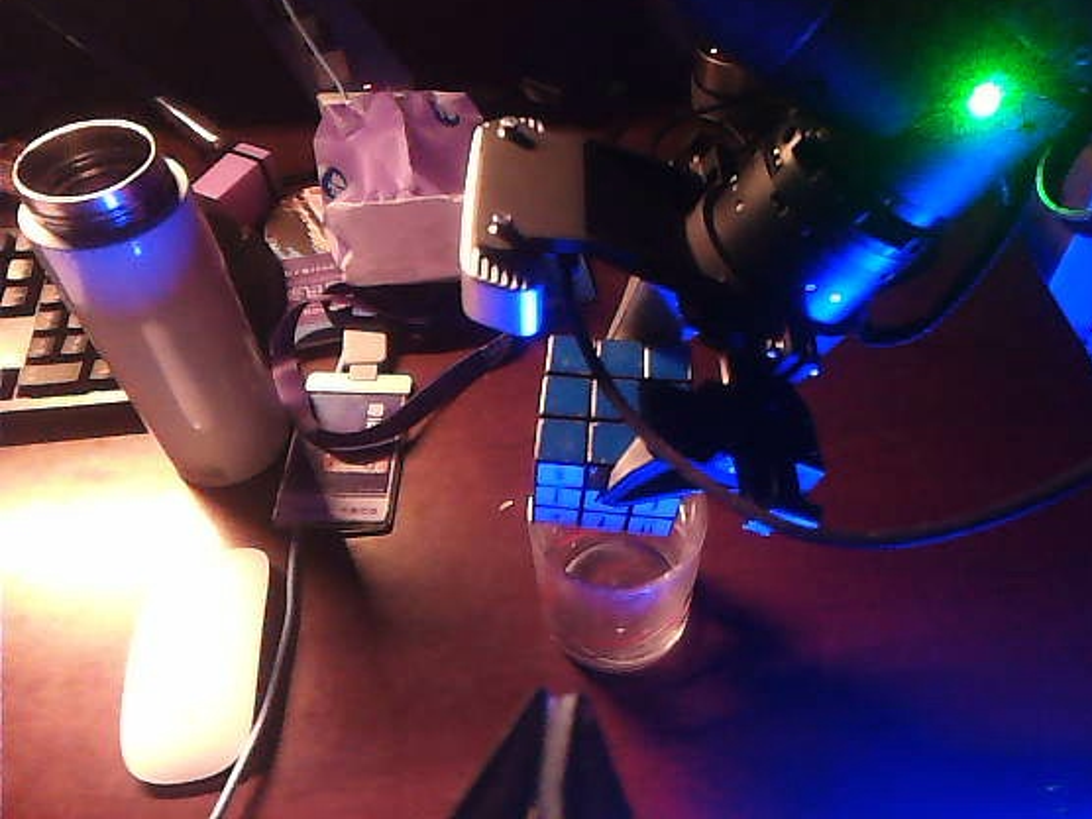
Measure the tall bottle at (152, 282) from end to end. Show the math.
True span ≈ 20.3 cm
Edge pixels: (57, 128), (266, 466)
Apparent span = √((266 - 57)² + (466 - 128)²) = 397 px
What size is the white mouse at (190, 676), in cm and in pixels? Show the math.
True span ≈ 10.5 cm
Edge pixels: (180, 782), (203, 560)
Apparent span = √((203 - 180)² + (782 - 560)²) = 223 px
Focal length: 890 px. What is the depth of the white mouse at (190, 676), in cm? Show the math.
Distance = focal length · true span / apparent span = 890 · 10.5 / 223 = 41.9 cm
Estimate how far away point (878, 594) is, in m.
0.466
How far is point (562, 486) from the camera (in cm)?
33.4
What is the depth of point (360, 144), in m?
0.563
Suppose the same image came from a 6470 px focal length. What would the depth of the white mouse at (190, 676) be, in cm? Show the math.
Distance = focal length · true span / apparent span = 6470 · 10.5 / 223 = 304.6 cm
